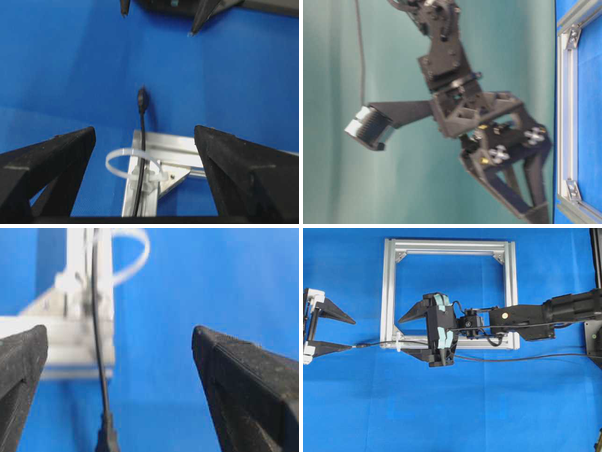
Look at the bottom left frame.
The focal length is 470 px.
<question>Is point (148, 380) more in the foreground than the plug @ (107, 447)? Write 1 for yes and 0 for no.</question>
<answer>0</answer>
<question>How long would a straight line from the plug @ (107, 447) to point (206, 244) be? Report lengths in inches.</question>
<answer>7.5 in</answer>
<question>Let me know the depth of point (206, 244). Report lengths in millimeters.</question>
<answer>370 mm</answer>
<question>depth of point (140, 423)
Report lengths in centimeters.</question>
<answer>29.0 cm</answer>
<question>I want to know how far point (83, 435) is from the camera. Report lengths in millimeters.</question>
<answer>281 mm</answer>
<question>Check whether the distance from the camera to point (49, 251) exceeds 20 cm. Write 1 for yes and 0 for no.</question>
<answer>1</answer>
